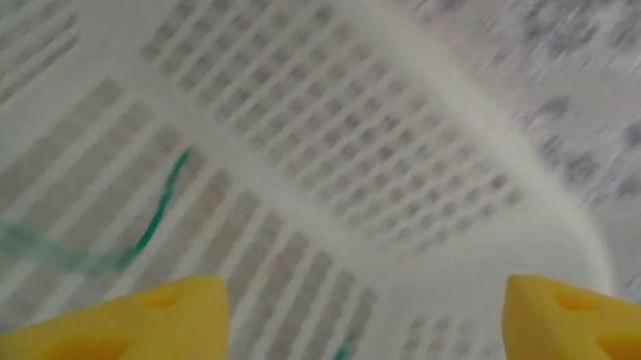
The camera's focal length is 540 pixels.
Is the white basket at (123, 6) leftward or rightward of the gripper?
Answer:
For the white basket, it's left.
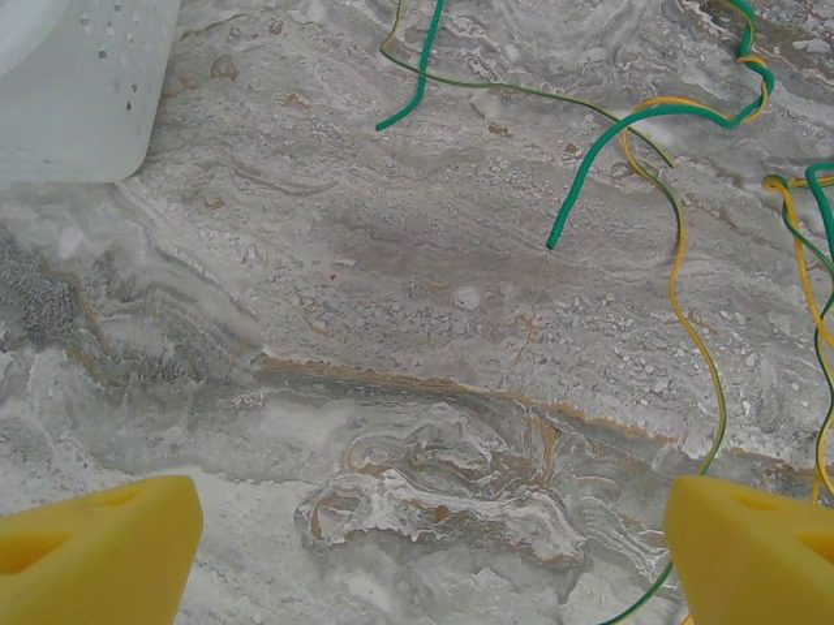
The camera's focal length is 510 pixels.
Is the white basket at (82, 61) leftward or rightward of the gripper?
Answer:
For the white basket, it's left.
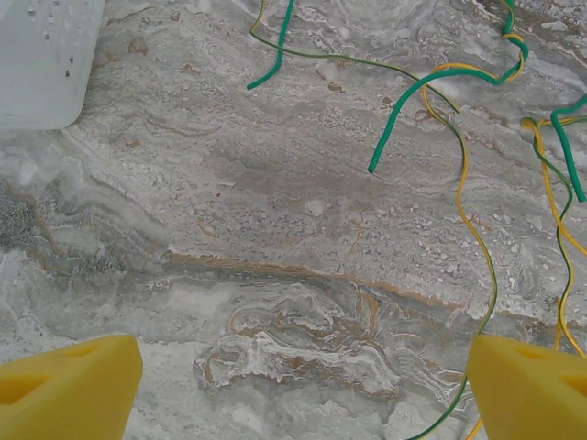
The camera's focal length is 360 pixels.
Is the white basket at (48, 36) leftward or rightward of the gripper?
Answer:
For the white basket, it's left.
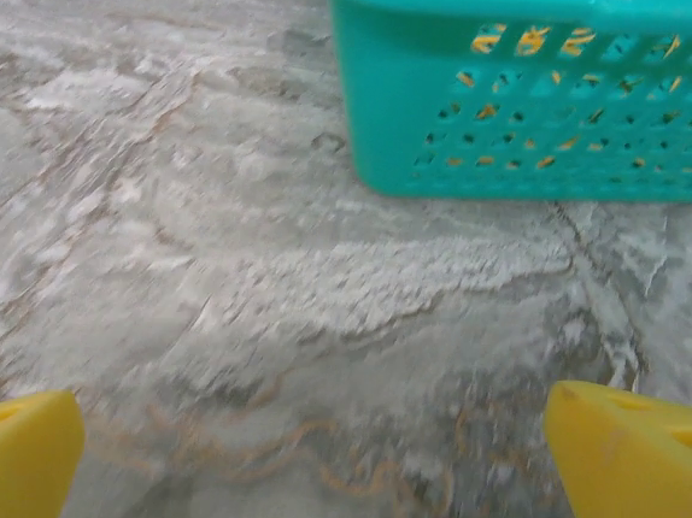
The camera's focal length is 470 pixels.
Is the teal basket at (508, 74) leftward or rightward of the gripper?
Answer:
For the teal basket, it's right.
